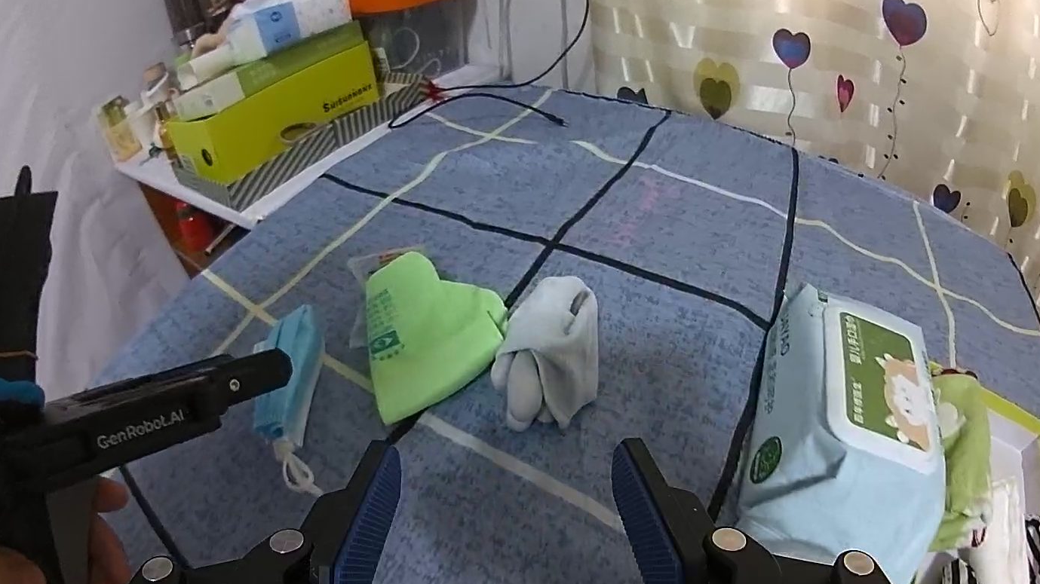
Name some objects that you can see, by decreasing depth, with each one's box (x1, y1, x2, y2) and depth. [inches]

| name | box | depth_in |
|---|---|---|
| yellow green cardboard box | [166, 41, 379, 185] | 17.1 |
| blue wet wipes pack | [252, 4, 302, 51] | 16.0 |
| light green cloth | [365, 251, 507, 424] | 10.6 |

